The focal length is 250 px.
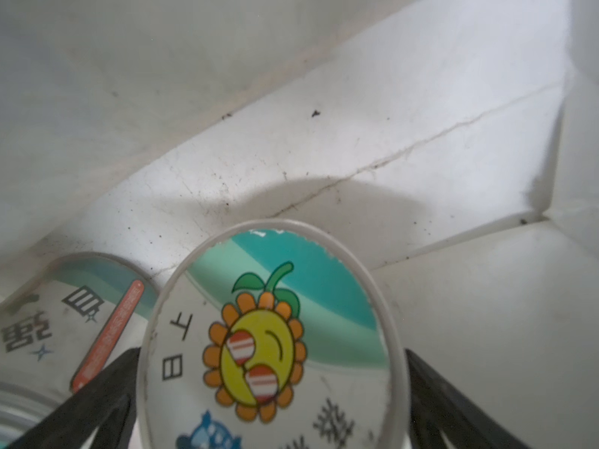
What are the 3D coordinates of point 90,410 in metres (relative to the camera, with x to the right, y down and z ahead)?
(-0.056, 0.047, 0.062)

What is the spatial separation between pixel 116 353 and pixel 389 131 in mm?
151

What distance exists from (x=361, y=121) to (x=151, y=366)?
11.2cm

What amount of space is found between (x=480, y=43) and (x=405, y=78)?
0.075 ft

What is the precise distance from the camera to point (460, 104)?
100 mm

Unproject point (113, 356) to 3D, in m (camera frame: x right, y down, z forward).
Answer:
(-0.085, 0.056, 0.106)

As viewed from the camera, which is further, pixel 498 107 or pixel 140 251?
pixel 140 251

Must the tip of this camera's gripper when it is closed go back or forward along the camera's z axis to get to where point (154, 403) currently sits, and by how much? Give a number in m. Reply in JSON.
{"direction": "back", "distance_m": 0.022}

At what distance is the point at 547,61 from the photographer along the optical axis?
3.67 inches

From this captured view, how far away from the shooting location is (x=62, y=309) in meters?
0.105

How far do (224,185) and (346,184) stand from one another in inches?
2.38

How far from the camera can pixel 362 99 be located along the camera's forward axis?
100 millimetres

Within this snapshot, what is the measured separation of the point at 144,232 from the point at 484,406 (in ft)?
0.641

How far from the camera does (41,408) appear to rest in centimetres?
8.0

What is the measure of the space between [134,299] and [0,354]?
0.169 ft

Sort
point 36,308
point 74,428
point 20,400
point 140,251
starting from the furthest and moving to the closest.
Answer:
1. point 140,251
2. point 36,308
3. point 20,400
4. point 74,428

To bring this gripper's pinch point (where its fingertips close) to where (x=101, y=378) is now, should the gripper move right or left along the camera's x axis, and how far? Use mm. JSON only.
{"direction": "left", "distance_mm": 50}

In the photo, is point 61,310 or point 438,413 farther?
point 61,310

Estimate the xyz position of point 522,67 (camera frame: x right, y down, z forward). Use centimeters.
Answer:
(7.5, -5.0, 9.4)

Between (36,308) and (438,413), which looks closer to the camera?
(438,413)

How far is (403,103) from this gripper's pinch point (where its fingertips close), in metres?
0.105

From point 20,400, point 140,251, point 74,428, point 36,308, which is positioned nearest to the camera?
point 74,428

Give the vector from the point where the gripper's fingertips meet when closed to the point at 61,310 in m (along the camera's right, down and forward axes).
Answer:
(-0.099, -0.012, 0.009)

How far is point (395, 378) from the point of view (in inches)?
2.96

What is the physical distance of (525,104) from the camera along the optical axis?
3.96 inches

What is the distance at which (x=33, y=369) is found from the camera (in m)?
0.085

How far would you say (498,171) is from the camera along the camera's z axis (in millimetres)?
116
